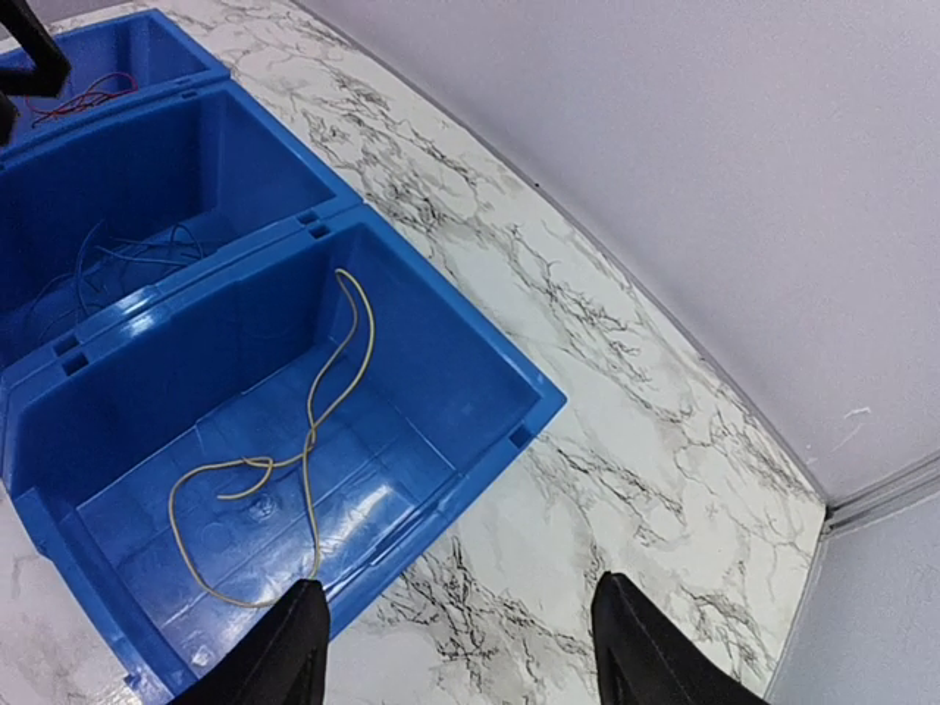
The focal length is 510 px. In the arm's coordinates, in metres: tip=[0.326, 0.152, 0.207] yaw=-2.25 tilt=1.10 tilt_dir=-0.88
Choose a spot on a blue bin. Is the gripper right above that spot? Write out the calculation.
Blue bin: pixel (197, 378)
Going straight down, the gripper lands at: (334, 634)
Gap right in the image ≈ -0.093 m
Gap up in the image ≈ 0.117 m
Image right, in the arm's axes = (cos(yaw), sin(yaw)) = (cos(-2.25), sin(-2.25)) = (-0.628, -0.778)
Image up, in the arm's axes = (-sin(yaw), cos(yaw)) = (0.778, -0.628)
Move = gap right · image right + gap up · image up = -0.093 · (-0.628, -0.778) + 0.117 · (0.778, -0.628) = (0.149, -0.001) m
Goal = tip + move = (0.326, 0.152) + (0.149, -0.001) = (0.475, 0.151) m
Distance to move = √(0.149² + (-0.001)²) = 0.149 m
Lined up (within 0.02 m)? 0.149 ≥ 0.02, so no
